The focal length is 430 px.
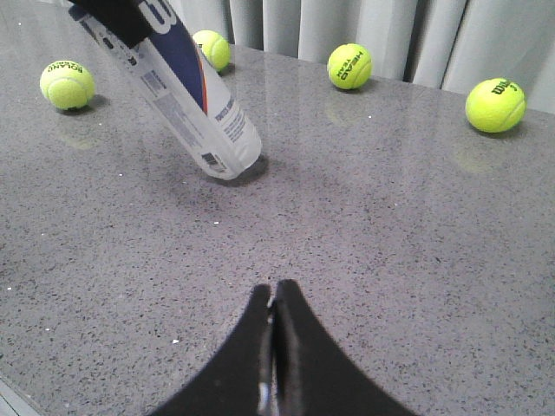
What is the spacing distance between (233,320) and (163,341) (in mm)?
55

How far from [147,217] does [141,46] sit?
0.169 meters

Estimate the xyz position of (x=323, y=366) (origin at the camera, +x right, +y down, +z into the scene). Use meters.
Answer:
(0.008, 0.029, 0.074)

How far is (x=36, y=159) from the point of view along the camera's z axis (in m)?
0.528

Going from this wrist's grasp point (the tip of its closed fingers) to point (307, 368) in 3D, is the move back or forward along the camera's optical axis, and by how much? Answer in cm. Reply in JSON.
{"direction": "back", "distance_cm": 4.3}

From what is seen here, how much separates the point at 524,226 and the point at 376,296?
17.8cm

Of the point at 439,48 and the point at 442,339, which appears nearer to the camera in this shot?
the point at 442,339

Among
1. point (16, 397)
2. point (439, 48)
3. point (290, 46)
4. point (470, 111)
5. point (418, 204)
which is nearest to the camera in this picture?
point (16, 397)

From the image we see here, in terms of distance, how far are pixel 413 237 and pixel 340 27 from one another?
452 mm

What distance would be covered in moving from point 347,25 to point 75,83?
435 millimetres

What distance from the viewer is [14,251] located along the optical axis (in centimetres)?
40.5

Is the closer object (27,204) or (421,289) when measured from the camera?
(421,289)

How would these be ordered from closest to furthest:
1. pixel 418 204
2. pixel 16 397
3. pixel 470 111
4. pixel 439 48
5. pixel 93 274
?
pixel 16 397
pixel 93 274
pixel 418 204
pixel 470 111
pixel 439 48

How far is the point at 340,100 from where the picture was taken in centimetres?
63.6

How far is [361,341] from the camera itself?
32.4 centimetres

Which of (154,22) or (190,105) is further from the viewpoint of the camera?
(190,105)

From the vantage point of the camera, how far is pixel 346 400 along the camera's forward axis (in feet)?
0.209

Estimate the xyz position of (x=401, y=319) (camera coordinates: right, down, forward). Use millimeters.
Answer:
(100, 96, 339)

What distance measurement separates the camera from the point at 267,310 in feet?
0.313

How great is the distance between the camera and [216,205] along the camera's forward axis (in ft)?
1.480

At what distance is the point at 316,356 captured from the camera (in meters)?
0.077

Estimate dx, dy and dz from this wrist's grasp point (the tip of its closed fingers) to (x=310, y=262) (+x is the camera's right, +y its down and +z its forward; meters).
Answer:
(0.030, 0.026, 0.271)

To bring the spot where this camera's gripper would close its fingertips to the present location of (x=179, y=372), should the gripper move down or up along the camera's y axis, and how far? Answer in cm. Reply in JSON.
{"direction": "down", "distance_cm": 9.3}

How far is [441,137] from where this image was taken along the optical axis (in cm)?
54.9

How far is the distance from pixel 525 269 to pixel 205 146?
0.315m

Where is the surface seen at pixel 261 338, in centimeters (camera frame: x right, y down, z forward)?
(-0.3, 2.7, 8.4)

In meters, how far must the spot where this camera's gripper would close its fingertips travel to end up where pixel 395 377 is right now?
0.223
